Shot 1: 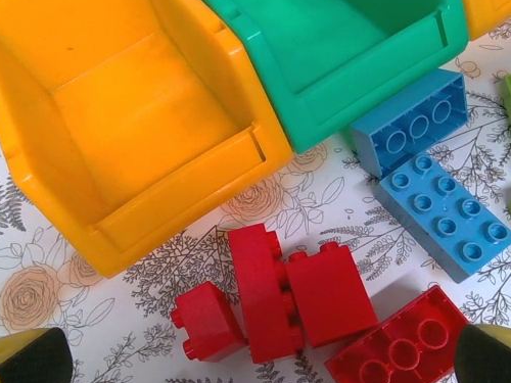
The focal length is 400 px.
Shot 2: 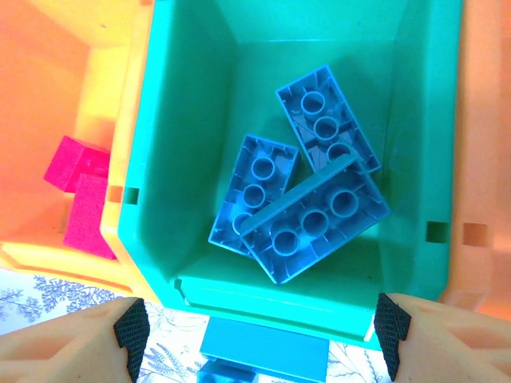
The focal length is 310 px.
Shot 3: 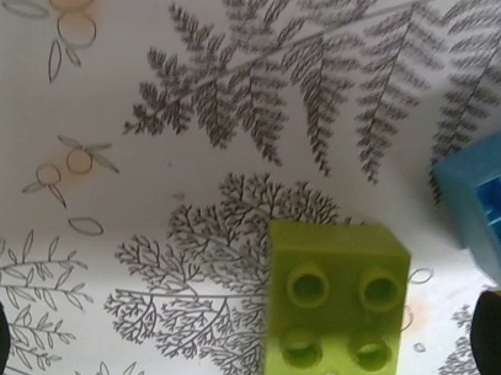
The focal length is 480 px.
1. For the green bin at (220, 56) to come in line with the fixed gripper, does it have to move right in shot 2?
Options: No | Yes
Yes
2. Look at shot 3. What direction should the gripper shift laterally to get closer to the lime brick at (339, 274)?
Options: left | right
right
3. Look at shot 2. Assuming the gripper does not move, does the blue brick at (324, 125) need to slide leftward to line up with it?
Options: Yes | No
Yes
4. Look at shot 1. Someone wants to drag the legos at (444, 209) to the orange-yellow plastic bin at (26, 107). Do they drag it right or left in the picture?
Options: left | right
left
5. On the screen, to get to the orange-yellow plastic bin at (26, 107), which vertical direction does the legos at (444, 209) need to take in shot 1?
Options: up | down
up
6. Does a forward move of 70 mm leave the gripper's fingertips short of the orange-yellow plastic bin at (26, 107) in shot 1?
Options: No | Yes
Yes
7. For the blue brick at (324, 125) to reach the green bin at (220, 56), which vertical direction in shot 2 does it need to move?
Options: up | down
up
